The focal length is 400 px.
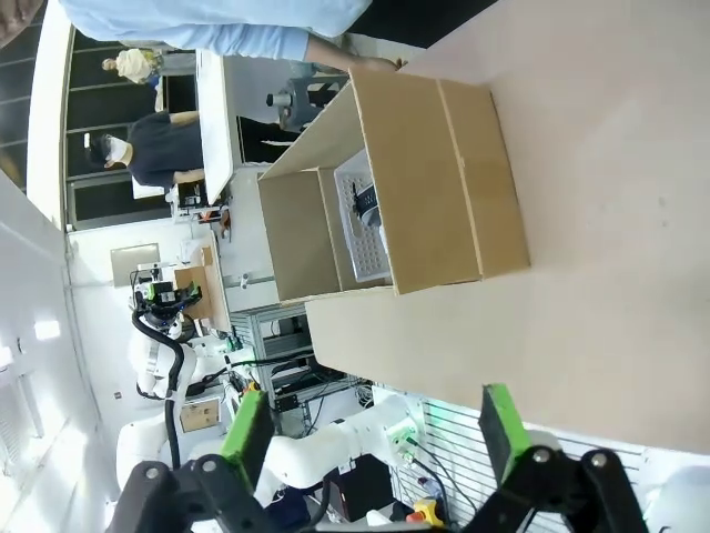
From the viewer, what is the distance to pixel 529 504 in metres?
0.079

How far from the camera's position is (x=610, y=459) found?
0.275 ft

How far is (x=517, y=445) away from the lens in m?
0.100

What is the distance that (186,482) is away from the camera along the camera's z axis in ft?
0.286

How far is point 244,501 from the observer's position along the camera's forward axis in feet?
0.268

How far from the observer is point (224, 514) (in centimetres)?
7.8

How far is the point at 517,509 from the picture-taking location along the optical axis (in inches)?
2.95

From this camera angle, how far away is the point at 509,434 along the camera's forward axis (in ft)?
0.344

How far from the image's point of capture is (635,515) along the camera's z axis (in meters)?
0.067
